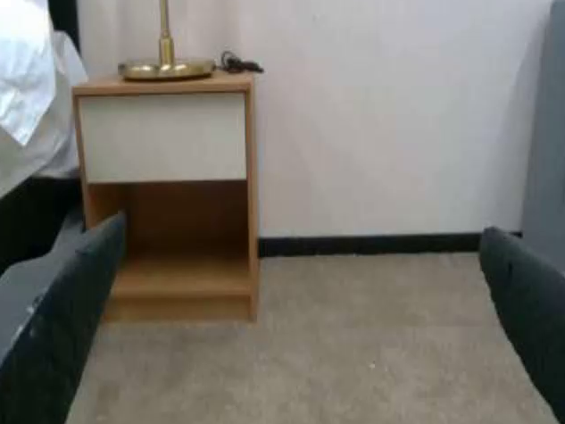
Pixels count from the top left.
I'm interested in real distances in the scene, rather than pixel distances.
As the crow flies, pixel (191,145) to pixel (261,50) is 0.41 meters.
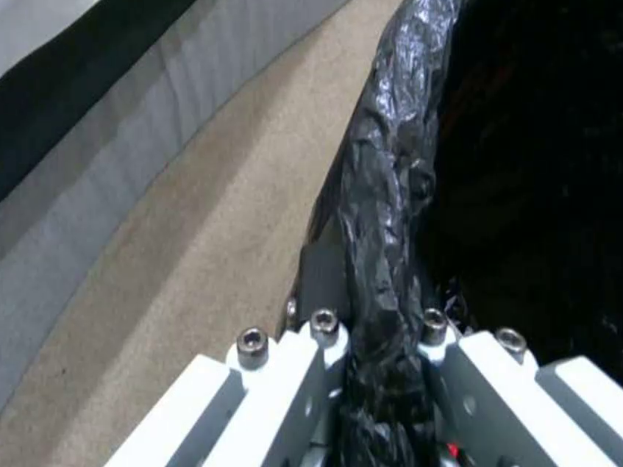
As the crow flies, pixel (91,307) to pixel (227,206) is 0.21 meters.
